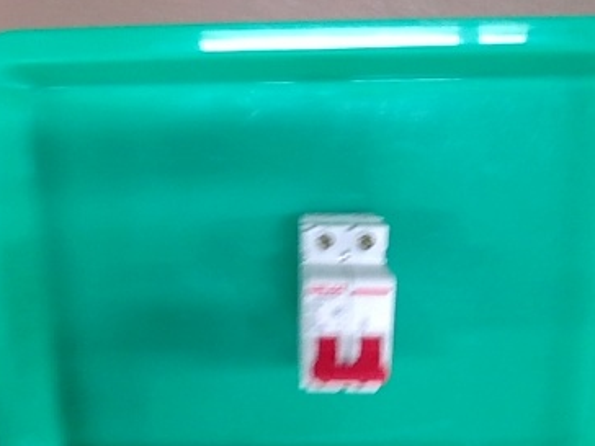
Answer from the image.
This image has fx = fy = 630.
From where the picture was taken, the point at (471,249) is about 32.0 cm away.
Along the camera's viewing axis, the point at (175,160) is 30.7 cm out.
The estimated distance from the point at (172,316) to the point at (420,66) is 17.2 cm.
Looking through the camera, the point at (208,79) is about 29.6 cm away.
